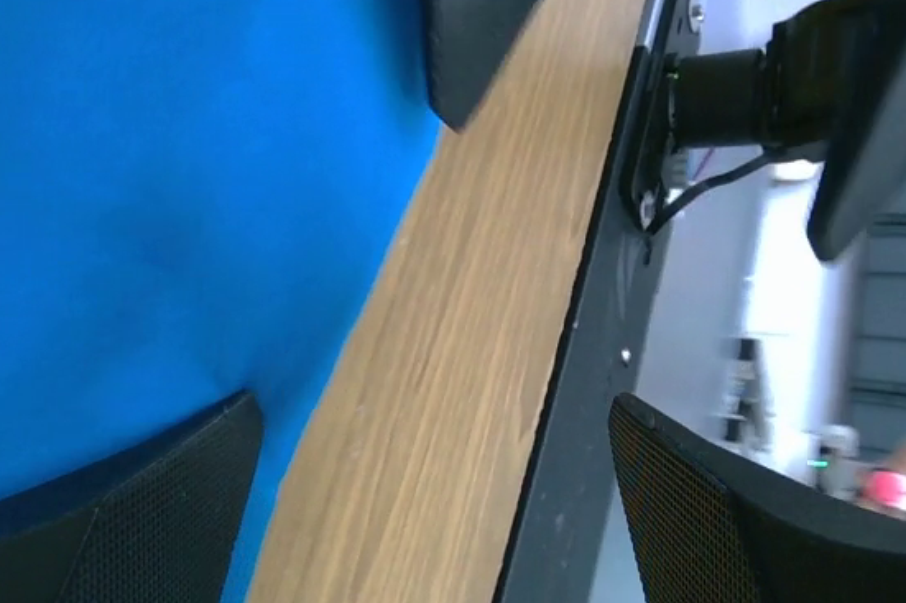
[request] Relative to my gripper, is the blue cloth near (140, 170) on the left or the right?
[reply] Left.
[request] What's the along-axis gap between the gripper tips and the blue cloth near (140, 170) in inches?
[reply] 0.6 in.
